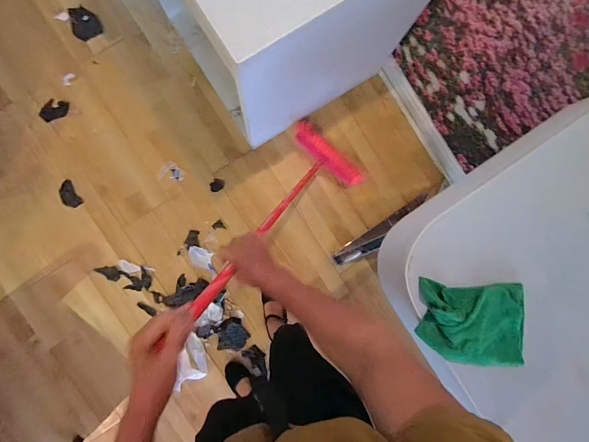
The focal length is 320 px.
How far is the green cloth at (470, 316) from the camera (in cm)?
53.2
